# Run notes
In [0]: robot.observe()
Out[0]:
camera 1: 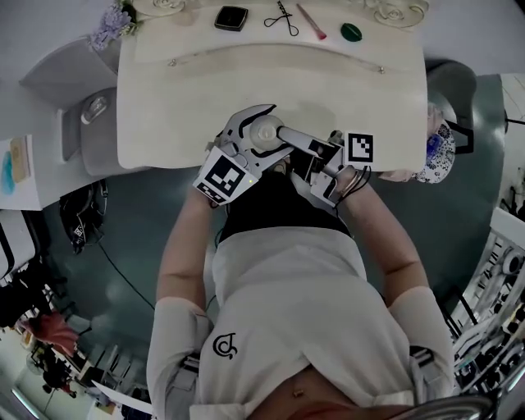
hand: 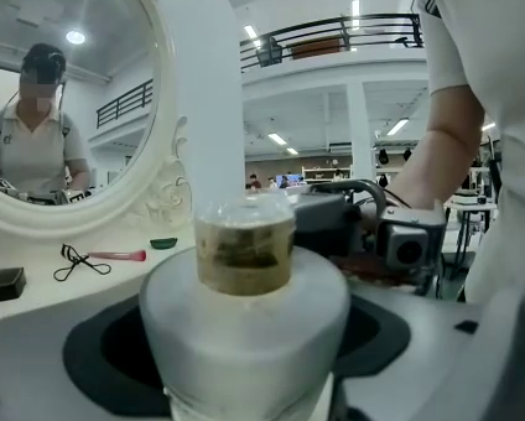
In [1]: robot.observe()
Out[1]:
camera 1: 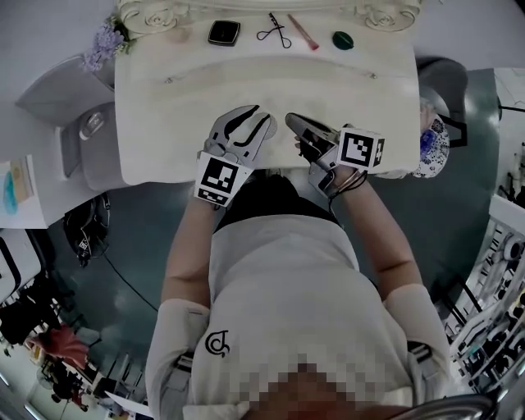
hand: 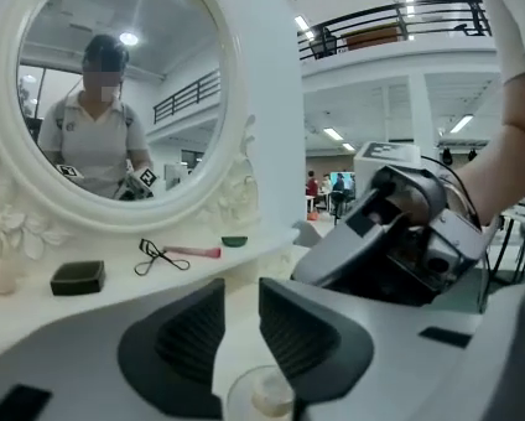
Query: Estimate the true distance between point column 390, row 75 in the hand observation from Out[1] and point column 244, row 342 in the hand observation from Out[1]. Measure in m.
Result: My estimate is 2.97 meters.
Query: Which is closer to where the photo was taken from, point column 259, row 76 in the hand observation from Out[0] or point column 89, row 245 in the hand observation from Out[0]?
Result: Point column 89, row 245 in the hand observation from Out[0] is nearer the lens.
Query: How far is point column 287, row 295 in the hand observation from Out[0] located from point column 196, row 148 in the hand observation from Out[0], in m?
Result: It comes to 0.53 meters.
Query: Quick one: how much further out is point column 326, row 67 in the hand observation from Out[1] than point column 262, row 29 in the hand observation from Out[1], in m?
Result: Depth difference is 1.69 meters.
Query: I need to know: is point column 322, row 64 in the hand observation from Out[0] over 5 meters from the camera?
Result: no
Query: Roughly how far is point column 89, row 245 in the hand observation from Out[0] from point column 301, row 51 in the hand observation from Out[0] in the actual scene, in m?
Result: 3.56 meters or so.
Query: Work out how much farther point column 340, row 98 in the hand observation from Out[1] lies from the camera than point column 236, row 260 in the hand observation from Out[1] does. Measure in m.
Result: That's about 2.44 meters.
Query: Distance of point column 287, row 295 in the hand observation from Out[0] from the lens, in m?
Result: That's 0.08 meters.
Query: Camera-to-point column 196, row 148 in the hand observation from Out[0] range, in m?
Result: Point column 196, row 148 in the hand observation from Out[0] sits about 0.52 meters away.
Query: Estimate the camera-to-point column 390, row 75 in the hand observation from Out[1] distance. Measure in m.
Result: 1.81 meters.
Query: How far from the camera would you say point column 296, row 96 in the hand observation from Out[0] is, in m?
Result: 2.59 meters, roughly.
